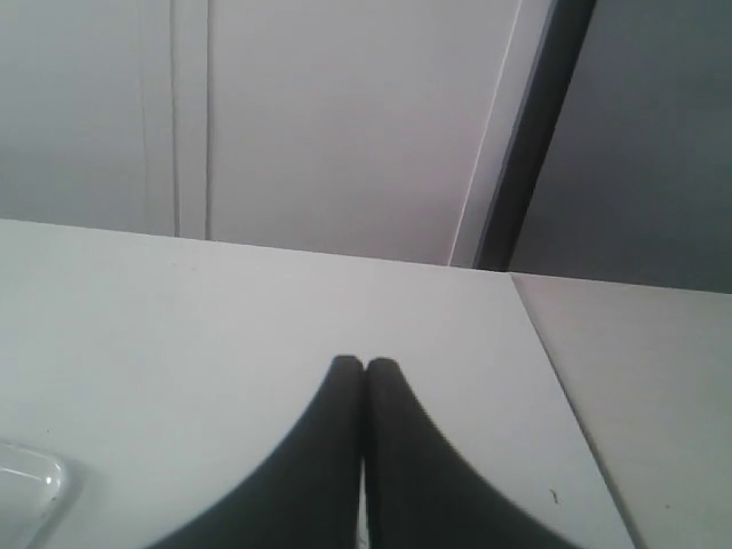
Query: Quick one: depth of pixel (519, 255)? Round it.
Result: 119 cm.
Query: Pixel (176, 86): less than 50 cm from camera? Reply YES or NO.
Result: NO.
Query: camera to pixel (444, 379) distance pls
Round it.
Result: 58 cm.
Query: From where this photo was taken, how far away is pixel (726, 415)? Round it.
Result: 59 cm.
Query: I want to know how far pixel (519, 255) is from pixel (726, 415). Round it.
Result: 63 cm.
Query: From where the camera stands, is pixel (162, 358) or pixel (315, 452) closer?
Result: Pixel (315, 452).
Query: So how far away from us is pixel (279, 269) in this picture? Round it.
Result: 71 cm.
